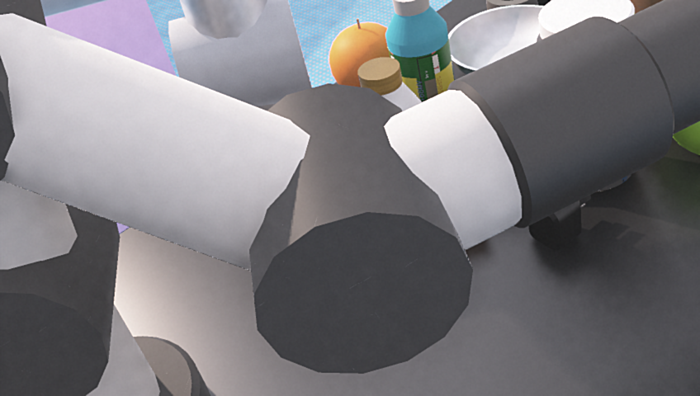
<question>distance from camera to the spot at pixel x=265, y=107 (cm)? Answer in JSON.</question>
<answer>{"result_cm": 60.1}</answer>
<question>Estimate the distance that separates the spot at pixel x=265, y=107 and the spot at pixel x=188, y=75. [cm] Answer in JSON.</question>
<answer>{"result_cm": 6.5}</answer>
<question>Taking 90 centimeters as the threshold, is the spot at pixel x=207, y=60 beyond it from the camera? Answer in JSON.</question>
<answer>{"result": false}</answer>
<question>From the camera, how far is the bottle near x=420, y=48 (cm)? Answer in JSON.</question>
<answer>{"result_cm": 66.1}</answer>
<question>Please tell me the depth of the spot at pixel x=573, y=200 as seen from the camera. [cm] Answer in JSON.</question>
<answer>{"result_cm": 35.4}</answer>
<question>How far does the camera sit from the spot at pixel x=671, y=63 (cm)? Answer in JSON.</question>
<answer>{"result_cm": 34.7}</answer>
